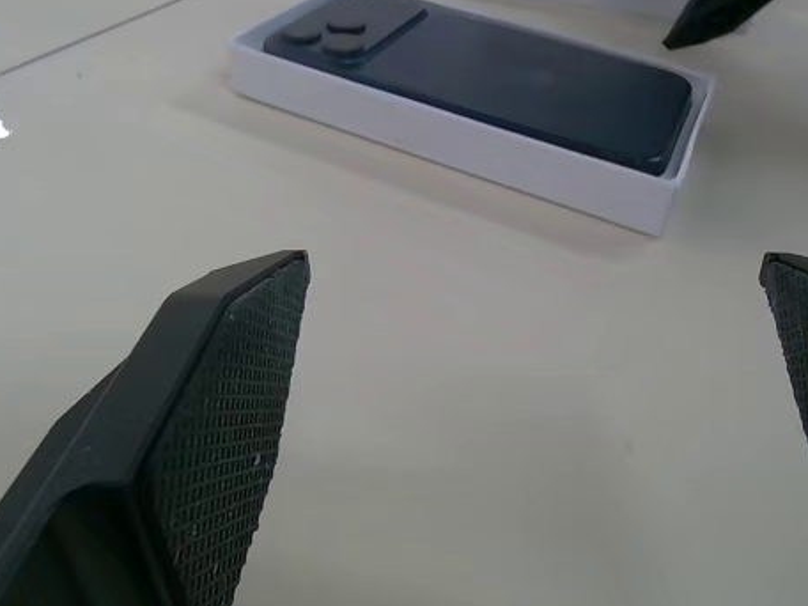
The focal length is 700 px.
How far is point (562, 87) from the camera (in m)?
0.265
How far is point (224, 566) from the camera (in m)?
0.070
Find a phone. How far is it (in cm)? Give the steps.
Location: (601, 105)
Edges: (303, 14), (681, 129)
Span in pixels = sqrt((681 - 303)^2 + (129 - 14)^2) = 395 px
Real span: about 15.9 cm
Depth = focal length * real span / span in pixels = 700 * 15.9 / 395 = 28.2 cm
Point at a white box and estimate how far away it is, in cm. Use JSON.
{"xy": [617, 194], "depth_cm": 22.6}
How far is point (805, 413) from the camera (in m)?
0.091
